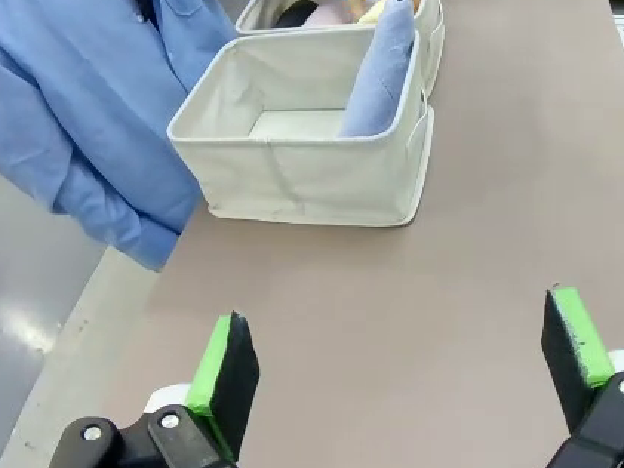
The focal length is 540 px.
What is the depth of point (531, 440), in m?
0.417
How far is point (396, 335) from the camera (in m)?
0.528
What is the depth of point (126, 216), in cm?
70.7
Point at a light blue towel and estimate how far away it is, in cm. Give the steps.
Location: (380, 80)
Opposite edges: (363, 60), (405, 74)
Size in pixels = √((405 − 363)² + (74 − 60)²) = 44 px
Physical size ≈ 5.4 cm
Distance = focal length × physical size ÷ size in pixels = 540 × 5.4 ÷ 44 = 66.3 cm
